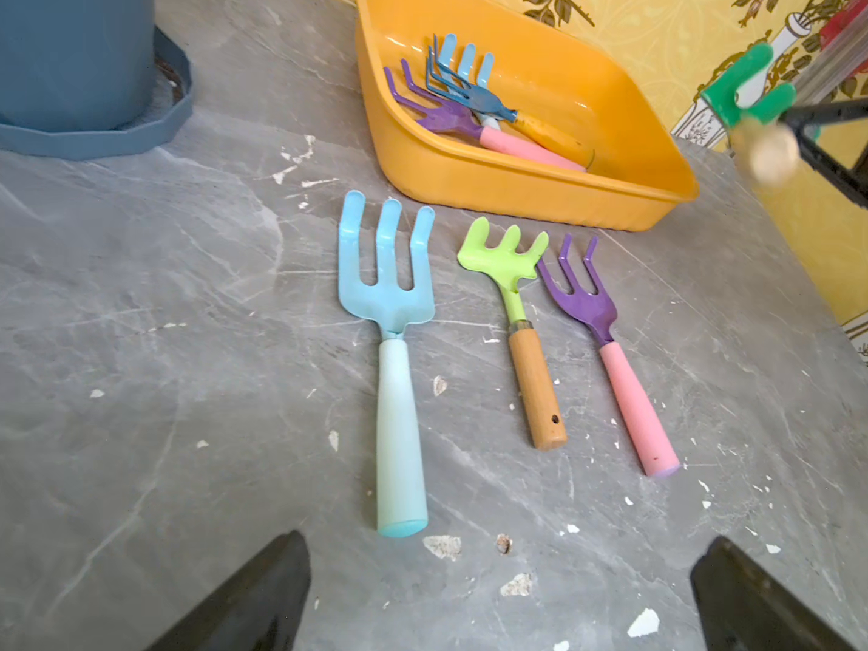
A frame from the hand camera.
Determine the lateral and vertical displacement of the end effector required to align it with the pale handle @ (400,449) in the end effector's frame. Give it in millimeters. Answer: You'd move 50 millimeters left and 64 millimeters down.
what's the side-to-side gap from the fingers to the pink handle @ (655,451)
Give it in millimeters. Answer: From here, 118 millimeters right.
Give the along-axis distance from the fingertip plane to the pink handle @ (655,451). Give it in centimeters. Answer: 16.6 centimeters forward.
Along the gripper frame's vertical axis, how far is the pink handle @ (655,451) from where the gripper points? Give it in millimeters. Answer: Shift 122 millimeters down.
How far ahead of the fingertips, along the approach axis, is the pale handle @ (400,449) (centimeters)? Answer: The pale handle @ (400,449) is 10.5 centimeters ahead.
